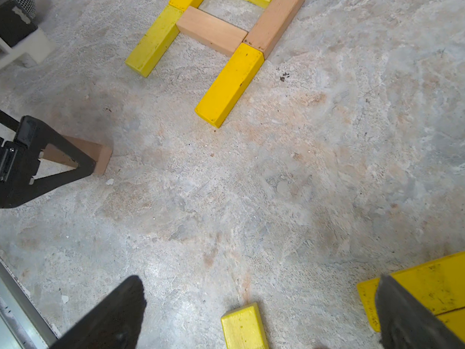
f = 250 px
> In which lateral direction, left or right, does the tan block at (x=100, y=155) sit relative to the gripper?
left
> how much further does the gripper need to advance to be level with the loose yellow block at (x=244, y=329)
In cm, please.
5.6cm
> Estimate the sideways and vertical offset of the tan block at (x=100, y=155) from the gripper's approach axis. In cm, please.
17.8cm left, 5.4cm down
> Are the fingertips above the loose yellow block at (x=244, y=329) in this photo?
yes
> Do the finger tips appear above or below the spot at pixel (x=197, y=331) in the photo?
above
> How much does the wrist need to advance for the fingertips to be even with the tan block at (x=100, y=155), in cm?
18.7cm
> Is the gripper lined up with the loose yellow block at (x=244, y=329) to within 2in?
no
